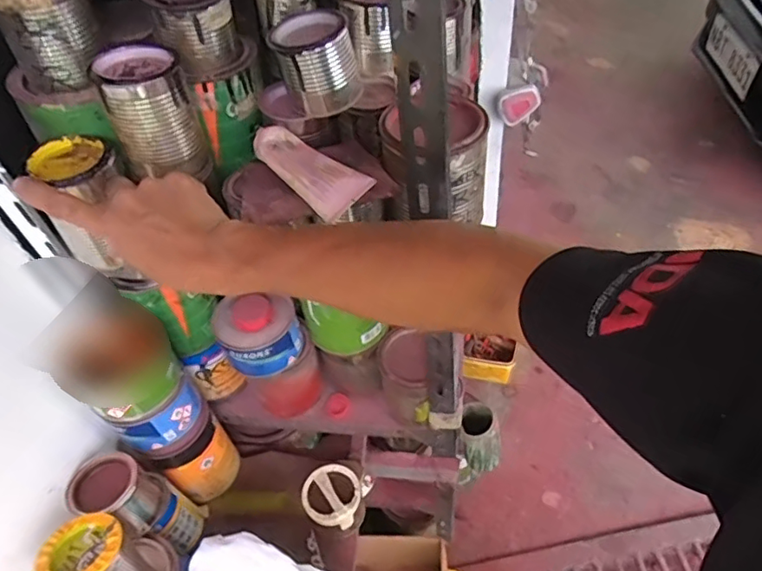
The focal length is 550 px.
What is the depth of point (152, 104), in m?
0.467
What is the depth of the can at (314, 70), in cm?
52.7
